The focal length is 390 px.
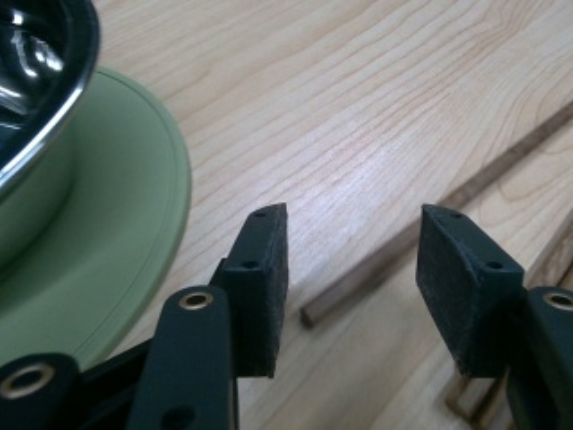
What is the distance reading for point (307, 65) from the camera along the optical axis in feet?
0.565

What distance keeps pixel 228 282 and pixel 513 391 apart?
5.3 cm

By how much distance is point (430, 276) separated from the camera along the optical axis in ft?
0.287

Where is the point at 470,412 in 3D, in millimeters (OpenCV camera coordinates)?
(45, 48, 91)

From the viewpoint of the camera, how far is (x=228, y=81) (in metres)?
0.167

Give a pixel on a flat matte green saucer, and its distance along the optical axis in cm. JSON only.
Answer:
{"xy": [115, 260], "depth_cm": 11.7}

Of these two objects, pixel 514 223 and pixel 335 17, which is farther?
pixel 335 17

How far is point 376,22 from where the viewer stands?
18.9 centimetres

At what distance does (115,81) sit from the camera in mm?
164

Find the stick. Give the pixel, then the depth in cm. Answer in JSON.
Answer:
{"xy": [482, 180], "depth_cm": 13.4}

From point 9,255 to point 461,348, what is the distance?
117 millimetres

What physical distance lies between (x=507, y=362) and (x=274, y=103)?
0.125 metres

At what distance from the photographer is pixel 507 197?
0.129 m

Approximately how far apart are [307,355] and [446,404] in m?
0.037

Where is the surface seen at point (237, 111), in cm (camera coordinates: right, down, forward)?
(-1.9, -4.1, 15.6)

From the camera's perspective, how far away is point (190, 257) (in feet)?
0.399

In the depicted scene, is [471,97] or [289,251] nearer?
[289,251]

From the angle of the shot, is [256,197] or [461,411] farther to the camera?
[256,197]

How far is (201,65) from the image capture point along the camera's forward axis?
0.570 feet
